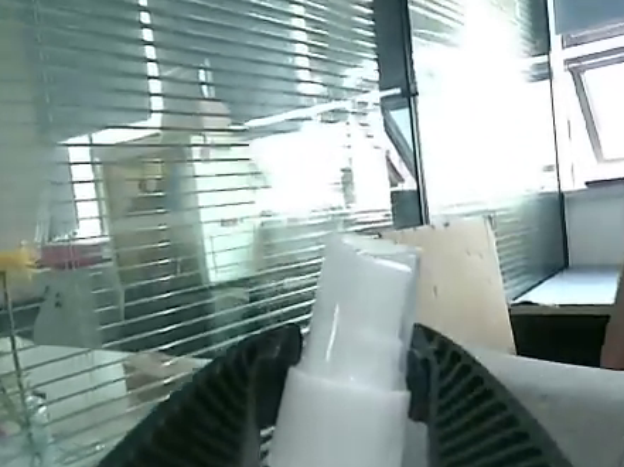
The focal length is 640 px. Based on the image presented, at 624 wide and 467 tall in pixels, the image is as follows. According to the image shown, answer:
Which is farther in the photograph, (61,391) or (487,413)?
(61,391)

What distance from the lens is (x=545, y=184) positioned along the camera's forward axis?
7.312 feet

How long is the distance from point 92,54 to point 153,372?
0.45m

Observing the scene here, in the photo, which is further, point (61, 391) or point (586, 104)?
point (586, 104)

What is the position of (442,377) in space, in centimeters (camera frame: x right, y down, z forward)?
(2.3, 2.5, 11.0)

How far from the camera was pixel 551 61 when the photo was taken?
7.857 feet

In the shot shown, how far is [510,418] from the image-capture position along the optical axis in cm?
9.9

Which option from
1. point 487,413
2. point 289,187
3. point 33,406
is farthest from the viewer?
point 289,187

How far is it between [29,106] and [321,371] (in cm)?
80.6

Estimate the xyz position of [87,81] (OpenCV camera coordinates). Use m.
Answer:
(-0.301, -0.204, 0.897)

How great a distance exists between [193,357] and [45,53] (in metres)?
0.46

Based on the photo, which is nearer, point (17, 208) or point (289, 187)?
point (17, 208)

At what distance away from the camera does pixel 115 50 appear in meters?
0.94

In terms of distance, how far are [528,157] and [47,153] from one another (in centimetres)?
167.2

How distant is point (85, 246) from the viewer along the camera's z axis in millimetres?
868

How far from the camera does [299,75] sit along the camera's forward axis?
1.25m

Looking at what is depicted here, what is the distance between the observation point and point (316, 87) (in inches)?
50.42

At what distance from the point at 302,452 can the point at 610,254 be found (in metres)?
2.43

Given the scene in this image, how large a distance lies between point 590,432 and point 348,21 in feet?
3.70

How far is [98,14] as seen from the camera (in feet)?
3.02

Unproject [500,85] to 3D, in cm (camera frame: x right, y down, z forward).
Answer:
(59.1, -46.5, 198.0)

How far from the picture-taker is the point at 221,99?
108.5 centimetres

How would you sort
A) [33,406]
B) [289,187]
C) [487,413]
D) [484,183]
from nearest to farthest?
[487,413]
[33,406]
[289,187]
[484,183]
